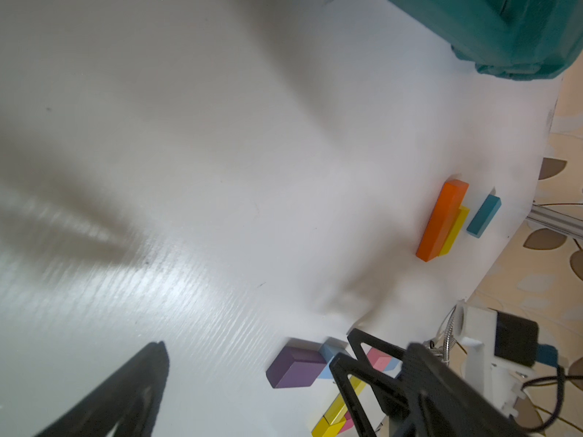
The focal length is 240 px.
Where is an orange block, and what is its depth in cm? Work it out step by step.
Pixel: (443, 217)
Opposite edges: (425, 261), (458, 180)
Span in the image = √((458 - 425)² + (261 - 180)²) = 87 px
Real span ≈ 9.4 cm
Distance = focal length × real span / span in the image = 240 × 9.4 / 87 = 25.9 cm
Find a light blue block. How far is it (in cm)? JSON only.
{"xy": [489, 208], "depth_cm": 36.4}
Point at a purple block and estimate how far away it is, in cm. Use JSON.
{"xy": [297, 366], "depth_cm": 20.8}
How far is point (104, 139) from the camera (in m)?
0.084
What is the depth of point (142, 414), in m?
0.081
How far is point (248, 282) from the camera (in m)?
0.153
